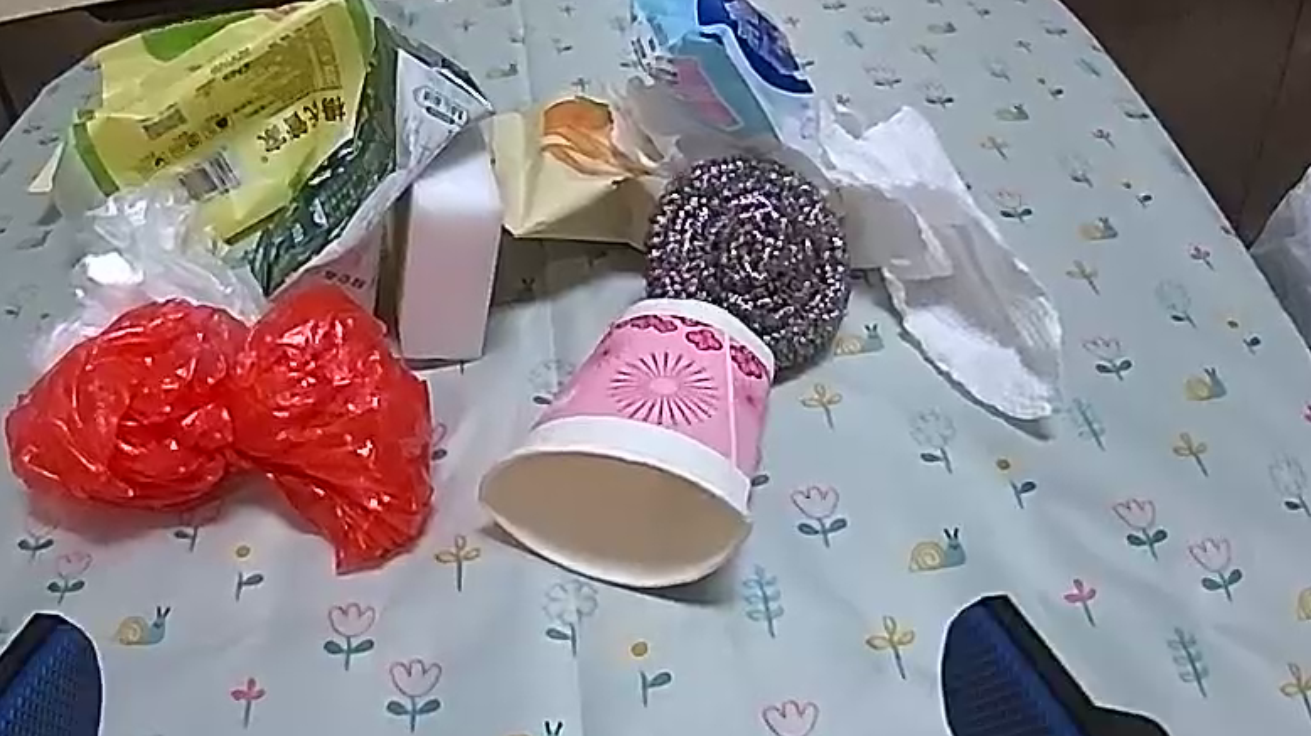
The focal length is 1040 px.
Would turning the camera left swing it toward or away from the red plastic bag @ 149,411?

toward

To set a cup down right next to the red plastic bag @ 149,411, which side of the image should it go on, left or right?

left

